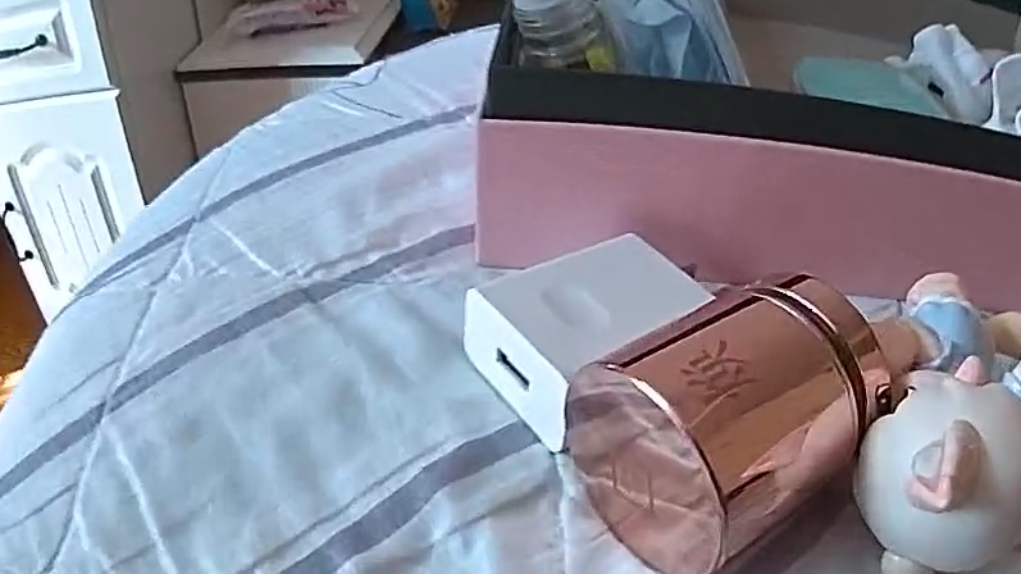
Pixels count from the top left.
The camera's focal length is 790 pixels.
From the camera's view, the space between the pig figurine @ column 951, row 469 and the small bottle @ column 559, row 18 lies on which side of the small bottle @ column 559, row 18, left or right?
right
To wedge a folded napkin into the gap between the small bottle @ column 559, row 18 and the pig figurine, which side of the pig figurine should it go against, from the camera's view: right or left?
left
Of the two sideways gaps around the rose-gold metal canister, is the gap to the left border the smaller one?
no
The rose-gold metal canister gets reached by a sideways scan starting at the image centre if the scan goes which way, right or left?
right
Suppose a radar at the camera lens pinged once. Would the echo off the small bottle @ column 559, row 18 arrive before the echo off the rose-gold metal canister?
no
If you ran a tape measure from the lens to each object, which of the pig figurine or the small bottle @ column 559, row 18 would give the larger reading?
the small bottle
